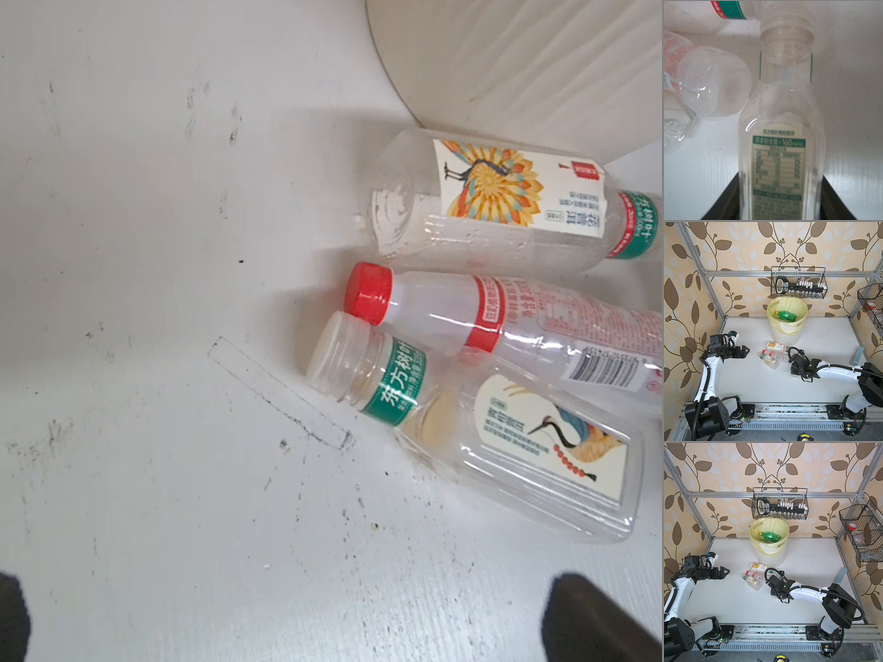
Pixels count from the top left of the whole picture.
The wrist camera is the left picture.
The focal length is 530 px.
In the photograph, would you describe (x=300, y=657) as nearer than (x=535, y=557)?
Yes

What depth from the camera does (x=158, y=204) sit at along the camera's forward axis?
0.883ft

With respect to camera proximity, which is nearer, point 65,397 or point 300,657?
point 65,397

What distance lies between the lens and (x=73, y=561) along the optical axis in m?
0.229

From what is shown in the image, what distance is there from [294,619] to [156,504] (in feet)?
0.277

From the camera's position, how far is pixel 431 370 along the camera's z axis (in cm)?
26.3

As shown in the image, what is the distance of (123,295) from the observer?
0.255m

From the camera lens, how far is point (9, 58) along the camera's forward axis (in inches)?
9.92

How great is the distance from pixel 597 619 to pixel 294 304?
219 millimetres

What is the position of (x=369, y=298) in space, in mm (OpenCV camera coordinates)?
(18, -16, 277)

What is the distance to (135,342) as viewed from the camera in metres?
0.254

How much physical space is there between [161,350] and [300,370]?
0.239 feet

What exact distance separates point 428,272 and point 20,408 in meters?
0.209

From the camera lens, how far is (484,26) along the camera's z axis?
0.268 metres

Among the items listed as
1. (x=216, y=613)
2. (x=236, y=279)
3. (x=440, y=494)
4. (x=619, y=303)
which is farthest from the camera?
(x=619, y=303)

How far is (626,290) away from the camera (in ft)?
1.261

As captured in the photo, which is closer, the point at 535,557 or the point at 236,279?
the point at 236,279

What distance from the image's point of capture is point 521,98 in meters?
0.288

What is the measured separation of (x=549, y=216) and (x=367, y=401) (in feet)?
0.430

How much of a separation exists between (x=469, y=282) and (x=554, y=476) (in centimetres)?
9.6

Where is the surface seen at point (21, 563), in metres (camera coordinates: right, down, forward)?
(-0.133, 0.092, 0.222)

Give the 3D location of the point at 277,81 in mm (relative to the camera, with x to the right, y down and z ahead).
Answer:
(-33, -140, 309)

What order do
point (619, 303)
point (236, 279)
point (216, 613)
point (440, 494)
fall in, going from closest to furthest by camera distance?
1. point (216, 613)
2. point (236, 279)
3. point (440, 494)
4. point (619, 303)
